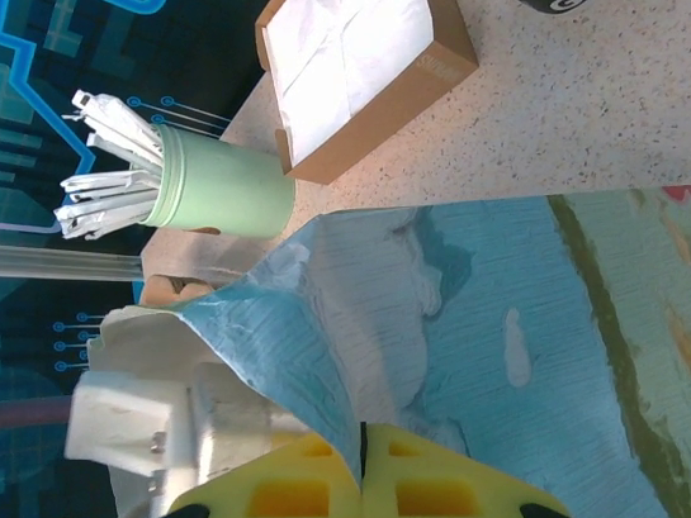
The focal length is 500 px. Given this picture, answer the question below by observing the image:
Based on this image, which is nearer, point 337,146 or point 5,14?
point 337,146

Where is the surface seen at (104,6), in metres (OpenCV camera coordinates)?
(-0.266, -0.279, 0.553)

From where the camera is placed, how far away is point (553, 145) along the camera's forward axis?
350 mm

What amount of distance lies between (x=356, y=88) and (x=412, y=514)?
419mm

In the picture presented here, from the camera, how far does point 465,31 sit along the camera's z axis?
0.413 m

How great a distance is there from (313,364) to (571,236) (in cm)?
11.3

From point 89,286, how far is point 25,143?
34.5 centimetres

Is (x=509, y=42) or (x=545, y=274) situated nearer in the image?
(x=545, y=274)

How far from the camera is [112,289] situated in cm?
98.2

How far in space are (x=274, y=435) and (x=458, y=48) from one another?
36.1 cm

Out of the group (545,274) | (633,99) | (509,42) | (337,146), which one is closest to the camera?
(545,274)

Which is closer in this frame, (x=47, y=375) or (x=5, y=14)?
(x=5, y=14)

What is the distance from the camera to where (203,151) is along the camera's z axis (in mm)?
521

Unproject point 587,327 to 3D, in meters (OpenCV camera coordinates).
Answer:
(0.075, 0.021, 0.152)

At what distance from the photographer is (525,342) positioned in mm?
137

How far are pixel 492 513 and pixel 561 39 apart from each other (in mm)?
374

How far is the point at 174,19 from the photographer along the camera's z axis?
23.12 inches

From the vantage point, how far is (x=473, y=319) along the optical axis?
131 millimetres

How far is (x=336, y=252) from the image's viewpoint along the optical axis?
11.3 centimetres

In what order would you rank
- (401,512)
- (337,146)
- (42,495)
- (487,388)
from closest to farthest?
(401,512)
(487,388)
(337,146)
(42,495)

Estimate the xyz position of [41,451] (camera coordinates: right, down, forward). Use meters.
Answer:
(-0.476, 0.302, 0.774)

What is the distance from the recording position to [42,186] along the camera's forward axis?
0.768 metres

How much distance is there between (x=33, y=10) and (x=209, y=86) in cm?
21.2
